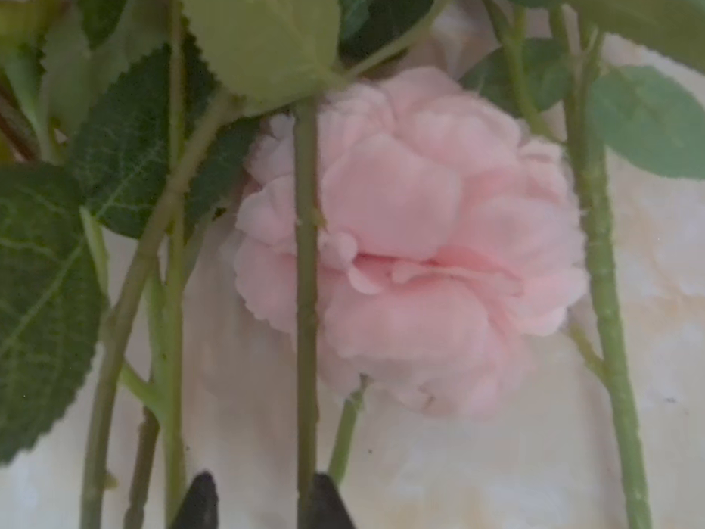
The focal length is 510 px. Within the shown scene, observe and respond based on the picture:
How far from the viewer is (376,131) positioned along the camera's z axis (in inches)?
3.79

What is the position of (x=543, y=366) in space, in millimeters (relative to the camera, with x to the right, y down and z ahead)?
(48, 24, 149)

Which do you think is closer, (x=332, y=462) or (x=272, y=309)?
(x=272, y=309)

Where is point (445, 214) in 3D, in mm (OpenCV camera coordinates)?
(16, -9, 99)

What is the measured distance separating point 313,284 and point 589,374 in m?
0.088

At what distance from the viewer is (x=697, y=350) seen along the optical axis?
158mm

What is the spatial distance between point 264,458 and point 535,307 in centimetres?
7.3

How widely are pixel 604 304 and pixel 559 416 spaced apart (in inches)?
1.17

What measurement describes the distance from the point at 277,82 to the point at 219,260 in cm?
6.0

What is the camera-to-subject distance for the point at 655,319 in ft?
0.513

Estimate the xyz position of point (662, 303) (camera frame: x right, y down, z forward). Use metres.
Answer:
(0.081, 0.008, 0.157)

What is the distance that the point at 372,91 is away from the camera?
0.098 m

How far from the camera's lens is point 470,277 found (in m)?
0.103

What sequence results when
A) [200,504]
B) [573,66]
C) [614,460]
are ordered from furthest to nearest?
[614,460], [573,66], [200,504]

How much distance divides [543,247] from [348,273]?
3.6cm

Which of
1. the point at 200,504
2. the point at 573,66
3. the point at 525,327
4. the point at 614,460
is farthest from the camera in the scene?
the point at 614,460

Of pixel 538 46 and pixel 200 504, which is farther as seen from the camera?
pixel 538 46

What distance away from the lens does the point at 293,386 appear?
13.4 centimetres

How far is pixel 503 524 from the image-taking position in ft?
0.472

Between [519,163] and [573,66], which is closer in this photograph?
[519,163]

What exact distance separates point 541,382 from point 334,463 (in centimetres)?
5.8

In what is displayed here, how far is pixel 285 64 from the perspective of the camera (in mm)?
80

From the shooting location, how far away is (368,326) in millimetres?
100
